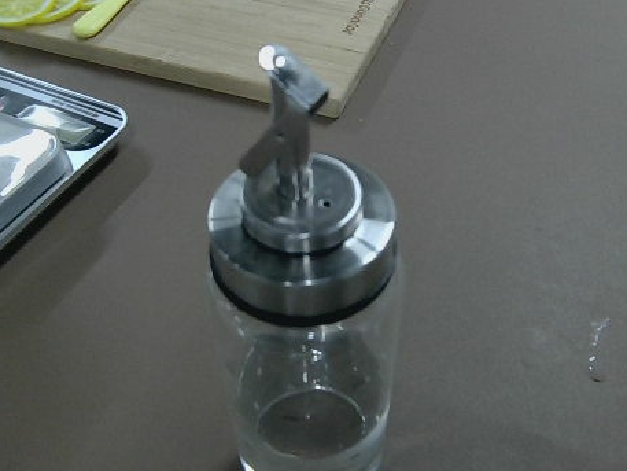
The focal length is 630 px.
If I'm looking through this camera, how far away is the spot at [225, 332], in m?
0.184
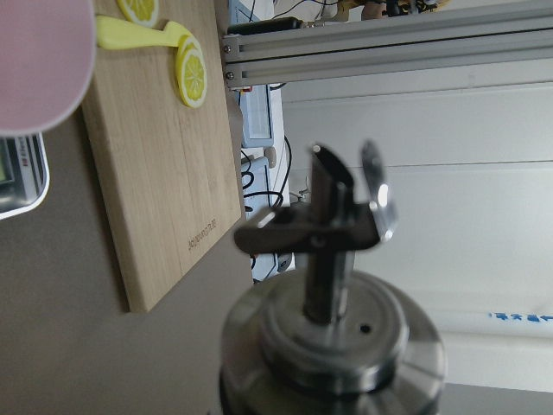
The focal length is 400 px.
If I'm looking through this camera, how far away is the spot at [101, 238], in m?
0.306
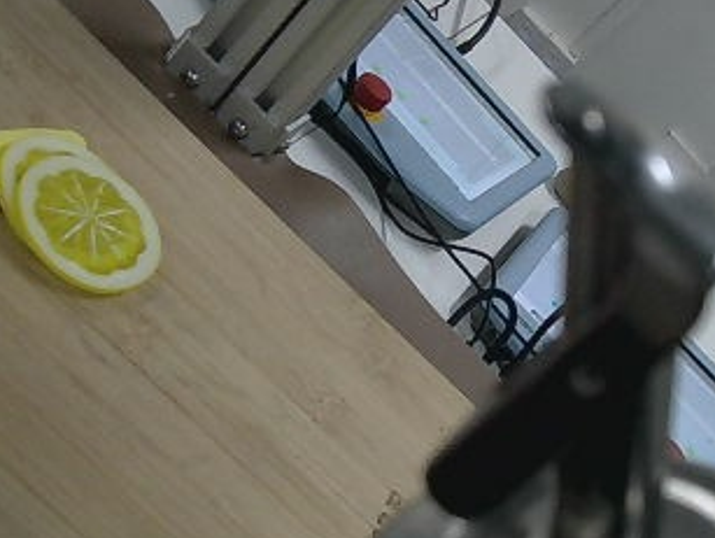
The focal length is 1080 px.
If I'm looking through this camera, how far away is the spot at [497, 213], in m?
0.843
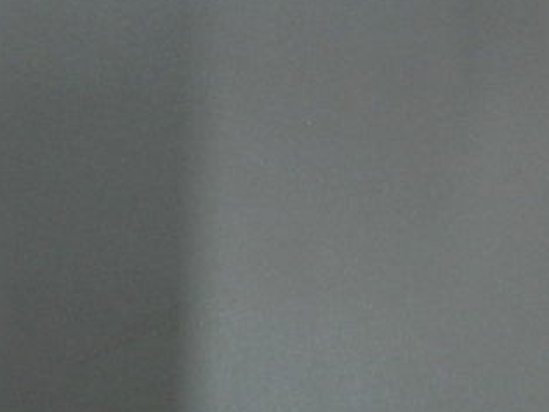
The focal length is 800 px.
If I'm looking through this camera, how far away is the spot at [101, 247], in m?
0.367
